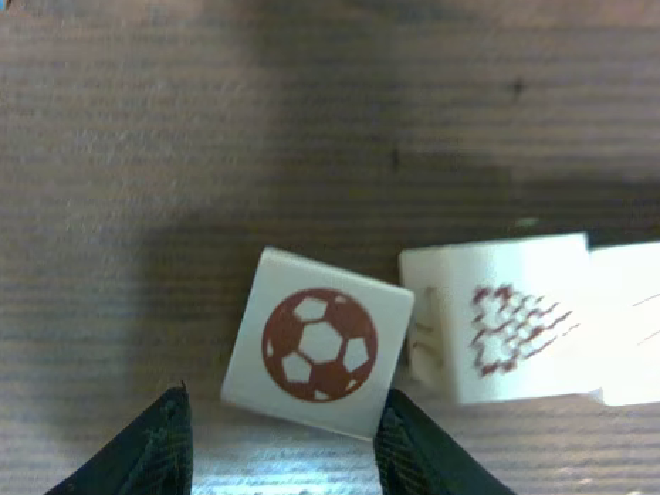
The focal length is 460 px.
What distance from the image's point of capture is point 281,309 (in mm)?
85

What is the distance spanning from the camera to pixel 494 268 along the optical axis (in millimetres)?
92

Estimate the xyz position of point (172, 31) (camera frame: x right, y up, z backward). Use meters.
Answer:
(-0.040, 0.055, -0.113)

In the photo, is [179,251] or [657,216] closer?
[179,251]

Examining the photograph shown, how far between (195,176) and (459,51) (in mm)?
76

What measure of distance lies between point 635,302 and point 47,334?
129 millimetres

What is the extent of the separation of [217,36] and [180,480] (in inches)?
4.04

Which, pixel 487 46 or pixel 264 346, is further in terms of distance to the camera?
pixel 487 46

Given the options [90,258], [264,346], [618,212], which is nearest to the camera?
[264,346]

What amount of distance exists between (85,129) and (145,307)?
0.153ft

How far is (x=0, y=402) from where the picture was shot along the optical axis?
0.338 feet

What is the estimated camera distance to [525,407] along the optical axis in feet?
0.405

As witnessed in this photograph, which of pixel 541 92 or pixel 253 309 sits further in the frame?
pixel 541 92

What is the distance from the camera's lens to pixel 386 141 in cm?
12.1

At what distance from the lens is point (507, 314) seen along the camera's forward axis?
92 mm

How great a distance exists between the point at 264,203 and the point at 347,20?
0.172 ft

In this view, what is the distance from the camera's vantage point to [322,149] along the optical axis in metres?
0.118

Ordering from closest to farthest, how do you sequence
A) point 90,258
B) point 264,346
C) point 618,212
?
point 264,346 < point 90,258 < point 618,212

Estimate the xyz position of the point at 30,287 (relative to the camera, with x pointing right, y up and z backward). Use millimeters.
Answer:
(-73, -10, -105)

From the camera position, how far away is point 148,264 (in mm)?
110

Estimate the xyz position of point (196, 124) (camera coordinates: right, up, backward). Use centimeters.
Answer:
(-3.4, 3.1, -11.3)

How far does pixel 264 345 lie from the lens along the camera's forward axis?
8.5 centimetres

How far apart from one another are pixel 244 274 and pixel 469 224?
59 millimetres
